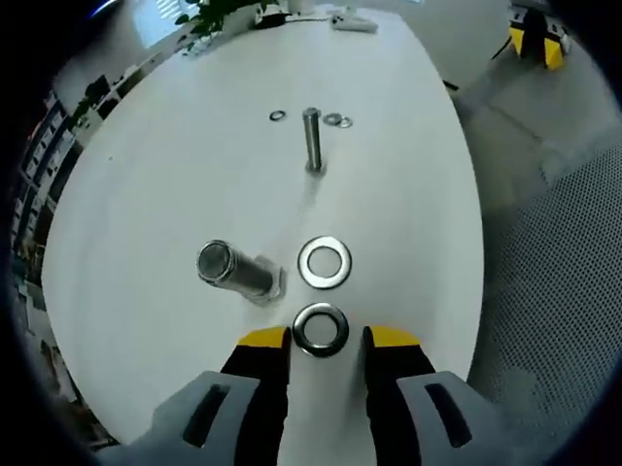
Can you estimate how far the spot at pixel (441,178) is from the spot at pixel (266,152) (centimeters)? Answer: around 16.8 centimeters
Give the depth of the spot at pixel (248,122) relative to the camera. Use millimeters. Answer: around 201 millimeters
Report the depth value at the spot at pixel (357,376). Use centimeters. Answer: around 11.5 centimeters
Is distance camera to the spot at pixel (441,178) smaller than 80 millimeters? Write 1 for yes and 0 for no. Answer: 0
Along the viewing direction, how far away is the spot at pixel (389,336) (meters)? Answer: around 0.088 meters
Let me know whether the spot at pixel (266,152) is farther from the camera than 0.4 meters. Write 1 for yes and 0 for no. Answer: 0
